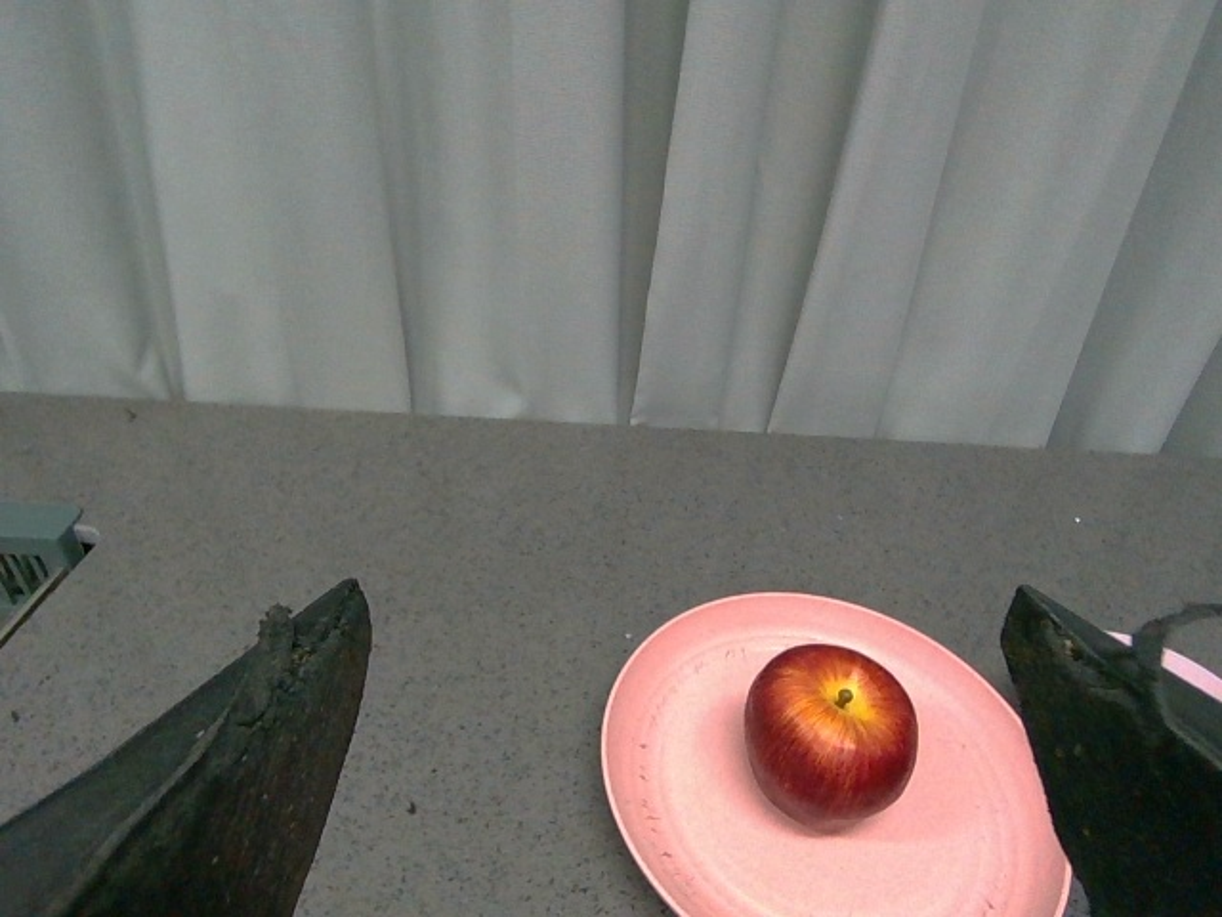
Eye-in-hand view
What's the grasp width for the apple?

7.7 cm

